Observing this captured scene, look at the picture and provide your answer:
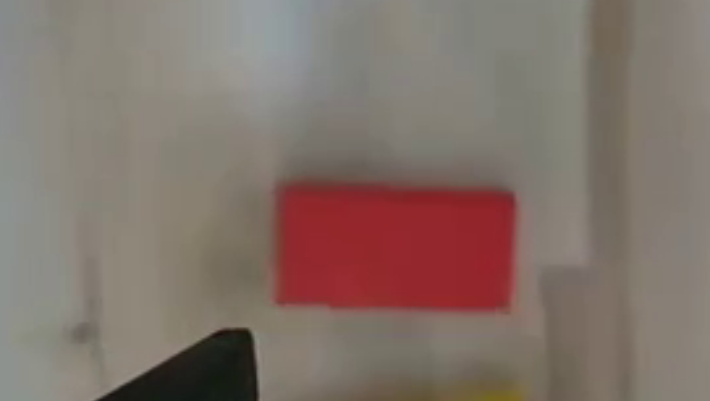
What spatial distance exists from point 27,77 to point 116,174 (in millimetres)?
31

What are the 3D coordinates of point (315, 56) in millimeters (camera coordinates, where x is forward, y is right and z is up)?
(218, -9, 36)

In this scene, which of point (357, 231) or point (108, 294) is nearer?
point (357, 231)

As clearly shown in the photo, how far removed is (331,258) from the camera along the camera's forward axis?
21.2 cm

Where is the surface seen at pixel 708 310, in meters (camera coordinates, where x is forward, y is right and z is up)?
(0.226, 0.098, -0.030)

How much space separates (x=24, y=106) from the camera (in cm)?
22.3

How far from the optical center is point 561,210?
0.223 m

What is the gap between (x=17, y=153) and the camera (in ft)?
0.738

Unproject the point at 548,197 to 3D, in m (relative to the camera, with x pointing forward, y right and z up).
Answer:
(0.222, 0.052, 0.001)

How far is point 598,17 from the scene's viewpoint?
213 millimetres

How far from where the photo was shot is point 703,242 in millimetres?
223

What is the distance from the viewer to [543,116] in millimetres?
219

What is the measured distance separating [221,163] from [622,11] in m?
0.110

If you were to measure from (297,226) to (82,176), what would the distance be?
0.190 feet

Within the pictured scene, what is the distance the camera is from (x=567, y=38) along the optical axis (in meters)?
0.215

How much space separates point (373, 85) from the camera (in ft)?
0.717

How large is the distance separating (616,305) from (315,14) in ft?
0.364

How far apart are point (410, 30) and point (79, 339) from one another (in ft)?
0.390

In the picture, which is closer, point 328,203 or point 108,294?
point 328,203

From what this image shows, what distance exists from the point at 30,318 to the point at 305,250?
0.256 ft
